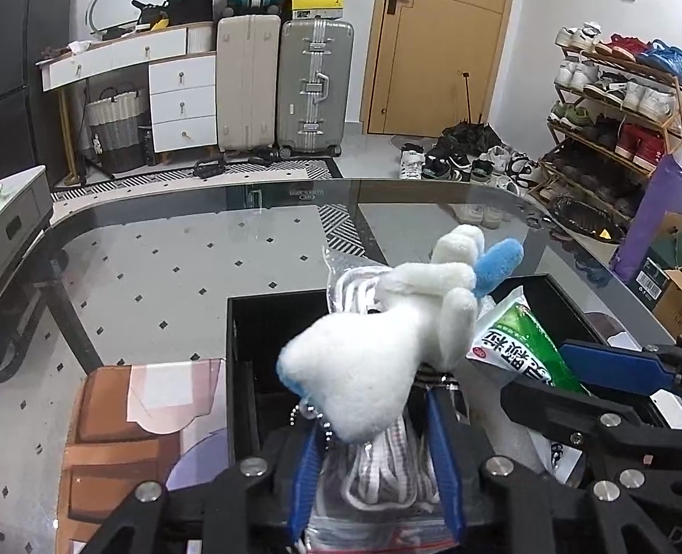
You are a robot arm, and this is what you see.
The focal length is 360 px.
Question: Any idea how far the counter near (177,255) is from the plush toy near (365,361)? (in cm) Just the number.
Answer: 30

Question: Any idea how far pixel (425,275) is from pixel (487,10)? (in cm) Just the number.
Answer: 261

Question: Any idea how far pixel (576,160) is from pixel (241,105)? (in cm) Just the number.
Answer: 164

